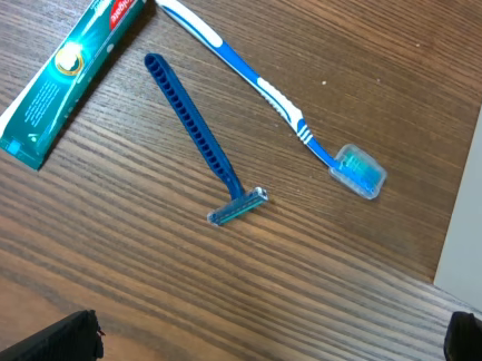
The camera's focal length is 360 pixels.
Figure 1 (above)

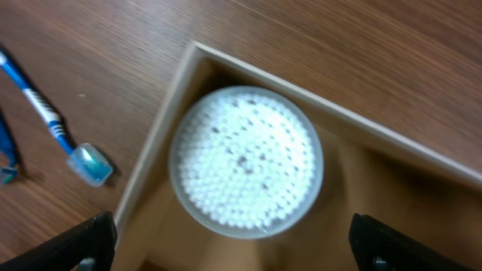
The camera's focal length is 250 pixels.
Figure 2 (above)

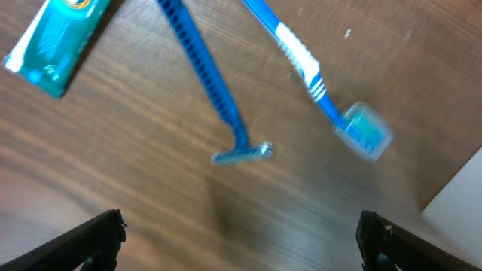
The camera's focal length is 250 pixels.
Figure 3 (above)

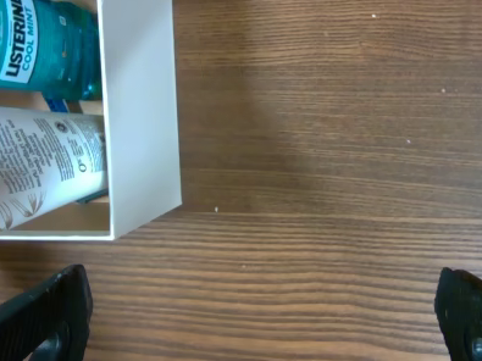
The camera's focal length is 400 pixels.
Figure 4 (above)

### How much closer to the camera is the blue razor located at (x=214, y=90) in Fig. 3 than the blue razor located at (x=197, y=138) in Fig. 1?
7.2 centimetres

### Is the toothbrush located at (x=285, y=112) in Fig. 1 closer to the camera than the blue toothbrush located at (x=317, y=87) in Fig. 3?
no

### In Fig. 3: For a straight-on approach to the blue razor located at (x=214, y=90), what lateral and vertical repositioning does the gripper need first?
1.7 centimetres to the left, 3.0 centimetres up

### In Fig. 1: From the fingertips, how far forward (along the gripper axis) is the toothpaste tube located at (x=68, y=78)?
15.0 centimetres

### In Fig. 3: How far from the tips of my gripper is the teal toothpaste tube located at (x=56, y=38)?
14.8 centimetres

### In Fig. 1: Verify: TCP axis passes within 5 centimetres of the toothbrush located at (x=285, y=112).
yes

